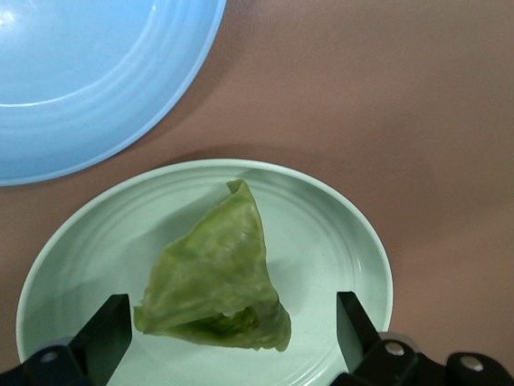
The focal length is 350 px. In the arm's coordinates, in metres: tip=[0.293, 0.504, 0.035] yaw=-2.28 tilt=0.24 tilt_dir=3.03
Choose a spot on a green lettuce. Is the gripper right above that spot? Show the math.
Green lettuce: pixel (214, 282)
Going straight down, the gripper lands at: (234, 297)
Gap right in the picture ≈ -0.008 m
Gap up in the picture ≈ 0.019 m
Picture right, in the arm's axes = (cos(yaw), sin(yaw)) = (cos(-2.28), sin(-2.28)) = (-0.651, -0.759)
Picture up, in the arm's axes = (-sin(yaw), cos(yaw)) = (0.759, -0.651)
Move = gap right * picture right + gap up * picture up = -0.008 * (-0.651, -0.759) + 0.019 * (0.759, -0.651) = (0.020, -0.006) m
Goal = tip + move = (0.293, 0.504) + (0.020, -0.006) = (0.313, 0.498) m
Length of the move = sqrt(0.020^2 + (-0.006)^2) = 0.021 m
Lined up (within 0.02 m)? 0.021 >= 0.02, so no
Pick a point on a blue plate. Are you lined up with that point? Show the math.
Blue plate: pixel (75, 60)
Going straight down, the gripper lands at: (234, 297)
Gap right in the picture ≈ -0.065 m
Gap up in the picture ≈ 0.106 m
Picture right, in the arm's axes = (cos(yaw), sin(yaw)) = (cos(-2.28), sin(-2.28)) = (-0.651, -0.759)
Picture up, in the arm's axes = (-sin(yaw), cos(yaw)) = (0.759, -0.651)
Move = gap right * picture right + gap up * picture up = -0.065 * (-0.651, -0.759) + 0.106 * (0.759, -0.651) = (0.123, -0.020) m
Goal = tip + move = (0.293, 0.504) + (0.123, -0.020) = (0.416, 0.484) m
Length of the move = sqrt(0.123^2 + (-0.020)^2) = 0.125 m
Lined up (within 0.02 m)? 0.125 >= 0.02, so no
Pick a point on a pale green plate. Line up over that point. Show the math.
Pale green plate: pixel (328, 233)
Going straight down, the gripper lands at: (234, 297)
Gap right in the picture ≈ 0.054 m
Gap up in the picture ≈ 0.014 m
Picture right, in the arm's axes = (cos(yaw), sin(yaw)) = (cos(-2.28), sin(-2.28)) = (-0.651, -0.759)
Picture up, in the arm's axes = (-sin(yaw), cos(yaw)) = (0.759, -0.651)
Move = gap right * picture right + gap up * picture up = 0.054 * (-0.651, -0.759) + 0.014 * (0.759, -0.651) = (-0.025, -0.050) m
Goal = tip + move = (0.293, 0.504) + (-0.025, -0.050) = (0.268, 0.454) m
Length of the move = sqrt((-0.025)^2 + (-0.050)^2) = 0.056 m
Already lined up (within 0.02 m)? 0.056 >= 0.02, so no
